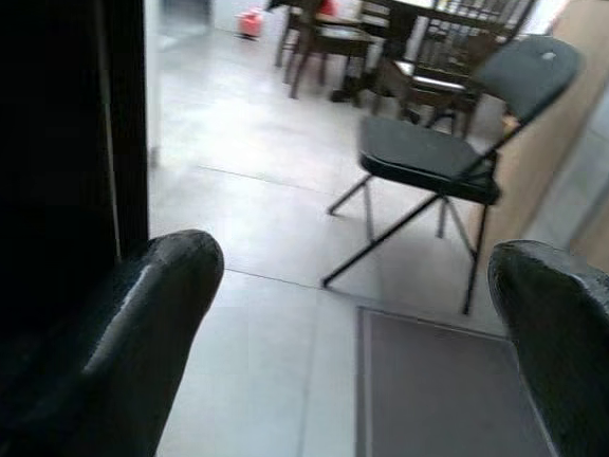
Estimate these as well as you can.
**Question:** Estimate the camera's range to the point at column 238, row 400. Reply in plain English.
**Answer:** Along the camera's viewing axis, the point at column 238, row 400 is 35.5 in out.

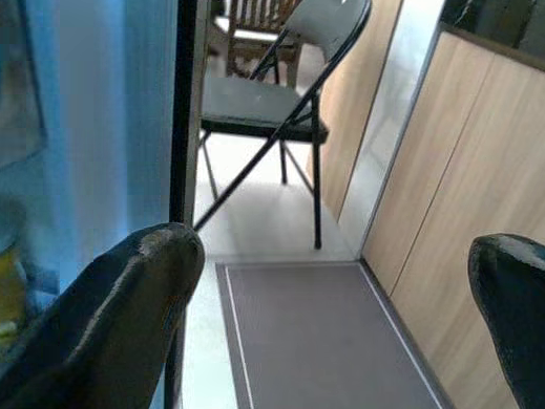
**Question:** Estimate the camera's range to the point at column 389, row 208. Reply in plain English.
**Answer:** Along the camera's viewing axis, the point at column 389, row 208 is 49.8 in out.

